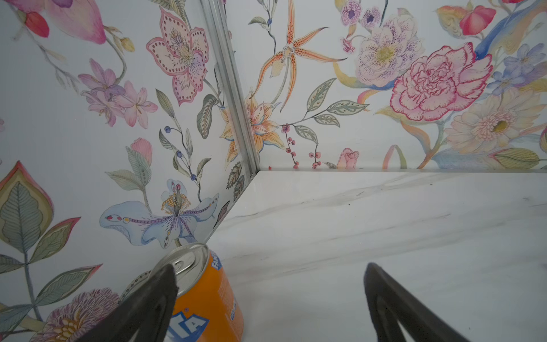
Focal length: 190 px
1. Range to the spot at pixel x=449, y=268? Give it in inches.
9.4
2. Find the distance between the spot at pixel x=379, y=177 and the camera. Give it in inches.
16.9
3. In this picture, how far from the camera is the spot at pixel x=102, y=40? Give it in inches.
10.4
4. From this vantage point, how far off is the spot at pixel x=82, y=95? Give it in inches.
9.6
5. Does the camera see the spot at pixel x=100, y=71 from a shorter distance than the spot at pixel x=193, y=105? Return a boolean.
True
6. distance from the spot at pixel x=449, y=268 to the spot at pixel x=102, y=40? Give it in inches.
21.1
